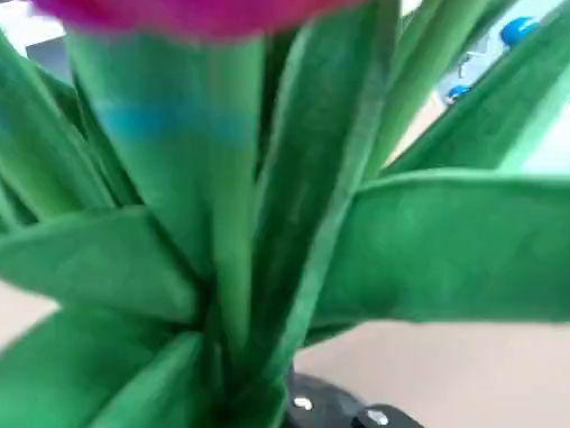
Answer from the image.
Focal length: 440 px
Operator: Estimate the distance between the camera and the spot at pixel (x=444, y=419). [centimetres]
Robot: 64.0 cm.
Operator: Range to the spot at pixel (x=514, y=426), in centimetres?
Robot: 65.3 cm.
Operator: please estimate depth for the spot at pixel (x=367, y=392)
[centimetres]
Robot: 63.1 cm.
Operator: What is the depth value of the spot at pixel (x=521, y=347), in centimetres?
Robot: 69.0 cm.
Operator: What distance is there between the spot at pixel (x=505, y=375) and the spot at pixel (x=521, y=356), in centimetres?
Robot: 4.1 cm.
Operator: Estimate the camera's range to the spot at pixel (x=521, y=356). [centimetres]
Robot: 68.5 cm.
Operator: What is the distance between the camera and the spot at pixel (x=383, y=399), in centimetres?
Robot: 63.1 cm.
